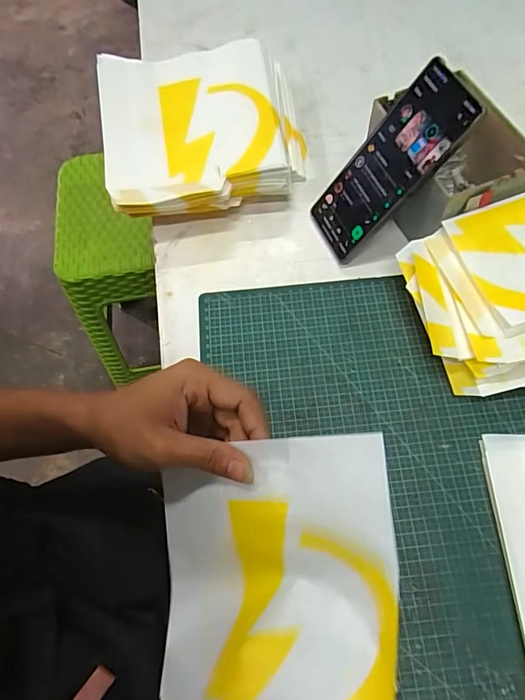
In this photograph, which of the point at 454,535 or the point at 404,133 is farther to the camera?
the point at 404,133

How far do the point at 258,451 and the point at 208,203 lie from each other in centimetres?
27.7

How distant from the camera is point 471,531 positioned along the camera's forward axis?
327mm

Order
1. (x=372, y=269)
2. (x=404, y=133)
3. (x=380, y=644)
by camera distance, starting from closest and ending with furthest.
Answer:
(x=380, y=644), (x=404, y=133), (x=372, y=269)

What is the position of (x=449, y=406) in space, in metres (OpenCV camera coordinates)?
(0.160, 0.050, 0.377)

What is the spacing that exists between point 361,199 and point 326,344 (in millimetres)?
143

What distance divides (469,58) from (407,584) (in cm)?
63.7

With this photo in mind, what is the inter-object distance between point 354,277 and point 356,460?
0.25m

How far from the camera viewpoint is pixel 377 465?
23.7 centimetres

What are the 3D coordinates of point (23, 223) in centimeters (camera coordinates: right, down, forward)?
(-76.6, -39.7, 147.5)

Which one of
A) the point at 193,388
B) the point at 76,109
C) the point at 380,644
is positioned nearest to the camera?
the point at 380,644

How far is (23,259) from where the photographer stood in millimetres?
1374

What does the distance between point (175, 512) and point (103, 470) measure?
0.655ft

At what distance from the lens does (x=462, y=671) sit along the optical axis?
0.931ft

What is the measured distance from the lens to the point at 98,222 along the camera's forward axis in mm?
792

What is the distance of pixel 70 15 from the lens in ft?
6.76

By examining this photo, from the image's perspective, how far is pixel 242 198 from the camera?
0.49 meters

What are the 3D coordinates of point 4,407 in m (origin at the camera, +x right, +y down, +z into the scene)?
(-0.183, 0.042, 0.314)

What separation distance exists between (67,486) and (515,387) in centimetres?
44.4

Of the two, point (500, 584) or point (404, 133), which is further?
point (404, 133)

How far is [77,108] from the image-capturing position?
182.1cm

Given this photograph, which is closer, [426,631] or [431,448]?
[426,631]

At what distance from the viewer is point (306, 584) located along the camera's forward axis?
0.25 metres
